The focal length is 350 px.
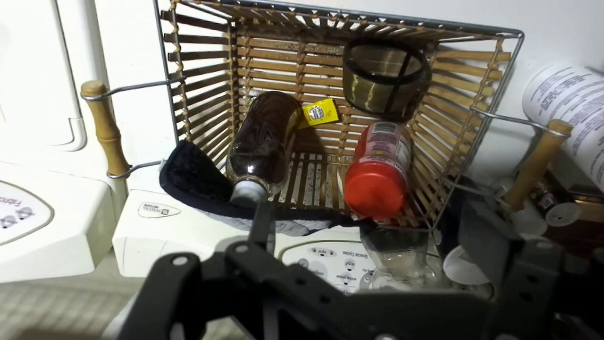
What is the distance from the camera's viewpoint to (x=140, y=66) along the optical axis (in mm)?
438

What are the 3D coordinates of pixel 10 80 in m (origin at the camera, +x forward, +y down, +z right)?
(0.454, -0.121, -0.384)

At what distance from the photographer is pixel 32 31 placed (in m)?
0.414

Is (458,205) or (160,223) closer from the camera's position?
(458,205)

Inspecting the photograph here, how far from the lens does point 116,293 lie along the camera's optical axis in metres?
0.788

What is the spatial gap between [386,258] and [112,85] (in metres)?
0.431

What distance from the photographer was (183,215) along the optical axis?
1.787 ft

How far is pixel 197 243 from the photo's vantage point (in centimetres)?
53.2

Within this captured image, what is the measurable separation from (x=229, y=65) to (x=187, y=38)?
78 mm

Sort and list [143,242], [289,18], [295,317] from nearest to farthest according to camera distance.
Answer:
[295,317] → [289,18] → [143,242]

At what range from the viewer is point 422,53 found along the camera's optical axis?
15.48 inches

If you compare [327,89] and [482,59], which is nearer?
[482,59]

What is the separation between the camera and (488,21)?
386 mm

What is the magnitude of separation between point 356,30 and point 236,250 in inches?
13.13

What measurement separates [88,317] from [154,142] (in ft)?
1.612

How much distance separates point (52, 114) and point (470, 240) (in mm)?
545

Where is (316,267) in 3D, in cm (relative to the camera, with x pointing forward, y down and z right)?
(54.7, 15.0, 2.0)

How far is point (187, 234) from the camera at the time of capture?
0.533 m

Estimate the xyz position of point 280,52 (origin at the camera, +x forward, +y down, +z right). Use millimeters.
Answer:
(413, -143, -29)

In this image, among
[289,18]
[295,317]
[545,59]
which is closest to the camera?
[295,317]

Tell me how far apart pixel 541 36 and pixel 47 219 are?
0.692 m

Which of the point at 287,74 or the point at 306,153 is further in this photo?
the point at 306,153

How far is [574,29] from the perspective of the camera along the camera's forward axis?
15.20 inches
